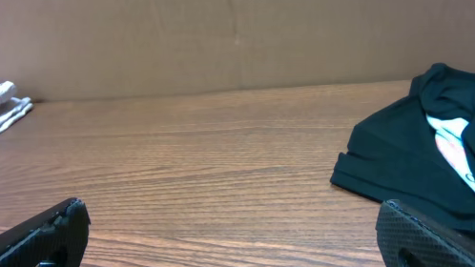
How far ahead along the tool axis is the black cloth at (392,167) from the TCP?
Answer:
about 22.5 centimeters
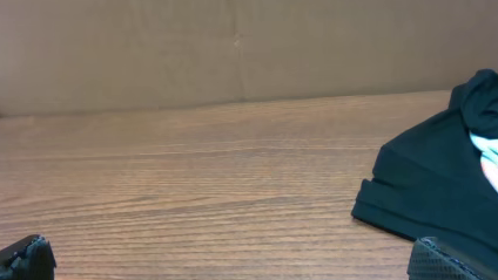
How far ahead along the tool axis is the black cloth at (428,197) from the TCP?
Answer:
about 22.5 centimeters
